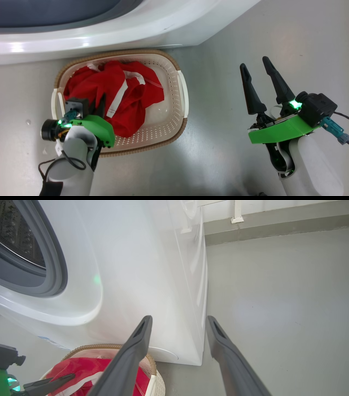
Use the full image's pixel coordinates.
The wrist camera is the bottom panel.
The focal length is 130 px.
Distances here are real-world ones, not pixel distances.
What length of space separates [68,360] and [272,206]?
1.390 metres

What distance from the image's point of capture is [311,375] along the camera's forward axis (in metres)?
0.315

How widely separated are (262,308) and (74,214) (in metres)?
0.562

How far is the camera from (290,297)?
485mm

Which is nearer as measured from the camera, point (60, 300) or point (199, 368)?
point (60, 300)

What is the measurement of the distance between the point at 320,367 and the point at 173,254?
463 mm

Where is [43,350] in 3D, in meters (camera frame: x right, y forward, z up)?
(-0.655, 0.638, -0.207)

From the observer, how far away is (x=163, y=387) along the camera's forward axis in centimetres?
33.9

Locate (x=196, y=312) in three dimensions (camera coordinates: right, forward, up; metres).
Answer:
(0.046, 0.284, -0.008)

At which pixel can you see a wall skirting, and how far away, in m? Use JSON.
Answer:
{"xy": [272, 221], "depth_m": 0.769}

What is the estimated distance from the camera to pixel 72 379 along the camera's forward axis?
11.79 inches

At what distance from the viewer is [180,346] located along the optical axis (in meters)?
0.292

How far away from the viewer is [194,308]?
0.867ft

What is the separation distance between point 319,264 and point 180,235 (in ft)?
2.429

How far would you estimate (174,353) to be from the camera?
329mm

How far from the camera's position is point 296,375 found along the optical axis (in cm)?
32.4

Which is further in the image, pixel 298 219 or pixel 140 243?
pixel 298 219

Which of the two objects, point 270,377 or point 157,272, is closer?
point 157,272
